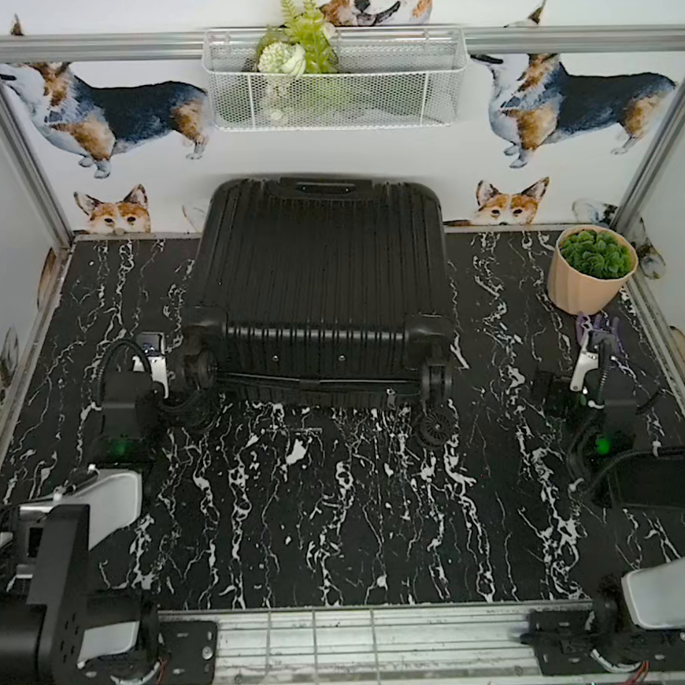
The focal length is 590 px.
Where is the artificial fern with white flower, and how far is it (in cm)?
(283, 61), 84.4 cm
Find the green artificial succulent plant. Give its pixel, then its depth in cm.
(597, 253), 104.7 cm
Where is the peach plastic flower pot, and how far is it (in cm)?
(576, 293), 103.9 cm
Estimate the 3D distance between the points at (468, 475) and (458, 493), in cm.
3.4
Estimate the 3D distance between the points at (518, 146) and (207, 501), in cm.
85.2
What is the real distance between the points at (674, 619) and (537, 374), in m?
0.354
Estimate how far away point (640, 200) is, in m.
1.197
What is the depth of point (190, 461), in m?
0.924
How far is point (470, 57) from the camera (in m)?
1.005
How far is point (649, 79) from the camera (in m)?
1.025
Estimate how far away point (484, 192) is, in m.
1.227
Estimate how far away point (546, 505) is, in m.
0.877
